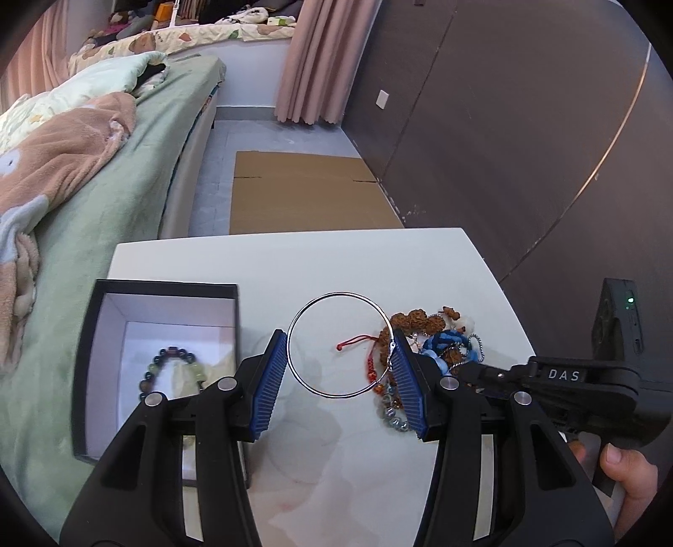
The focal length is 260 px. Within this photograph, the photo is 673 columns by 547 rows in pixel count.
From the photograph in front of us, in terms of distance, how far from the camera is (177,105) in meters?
0.451

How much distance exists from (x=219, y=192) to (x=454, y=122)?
3.022ft

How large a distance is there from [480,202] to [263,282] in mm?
718

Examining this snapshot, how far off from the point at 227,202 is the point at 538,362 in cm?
100.8

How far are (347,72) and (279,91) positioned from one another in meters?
0.415

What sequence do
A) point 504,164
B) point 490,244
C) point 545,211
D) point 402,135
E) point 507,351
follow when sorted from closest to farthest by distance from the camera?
point 507,351
point 545,211
point 504,164
point 490,244
point 402,135

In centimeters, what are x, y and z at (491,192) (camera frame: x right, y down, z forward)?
(45.6, -23.0, 64.1)

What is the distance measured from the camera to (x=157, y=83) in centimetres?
48.5

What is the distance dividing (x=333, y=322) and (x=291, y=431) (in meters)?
0.097

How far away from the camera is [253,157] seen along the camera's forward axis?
44.36 inches

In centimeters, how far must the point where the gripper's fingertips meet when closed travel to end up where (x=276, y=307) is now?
9.4

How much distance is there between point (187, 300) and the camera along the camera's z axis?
5.76 inches

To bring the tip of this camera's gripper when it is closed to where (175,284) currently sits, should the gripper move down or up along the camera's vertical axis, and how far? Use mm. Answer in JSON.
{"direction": "up", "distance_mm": 26}

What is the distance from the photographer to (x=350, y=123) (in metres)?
1.461

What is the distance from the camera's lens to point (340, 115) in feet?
4.863

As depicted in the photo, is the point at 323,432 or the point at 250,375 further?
the point at 323,432

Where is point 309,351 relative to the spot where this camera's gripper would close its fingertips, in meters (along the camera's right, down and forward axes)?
(-0.021, 0.029, 0.064)

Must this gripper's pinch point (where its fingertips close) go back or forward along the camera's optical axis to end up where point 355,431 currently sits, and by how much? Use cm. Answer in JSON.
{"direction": "forward", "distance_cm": 3.3}

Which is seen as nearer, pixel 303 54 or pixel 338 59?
pixel 303 54

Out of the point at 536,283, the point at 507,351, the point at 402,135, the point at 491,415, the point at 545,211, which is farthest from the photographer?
the point at 402,135

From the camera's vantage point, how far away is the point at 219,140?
117.8 centimetres

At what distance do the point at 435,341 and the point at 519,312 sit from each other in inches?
22.45

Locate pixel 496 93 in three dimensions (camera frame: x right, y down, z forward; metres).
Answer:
(0.484, -0.535, 0.531)

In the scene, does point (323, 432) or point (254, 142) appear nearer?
point (323, 432)

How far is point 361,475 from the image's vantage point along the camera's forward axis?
0.466ft

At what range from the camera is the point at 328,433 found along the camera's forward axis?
15.9 centimetres

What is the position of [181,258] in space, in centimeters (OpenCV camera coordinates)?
(-14.5, -1.1, 21.0)
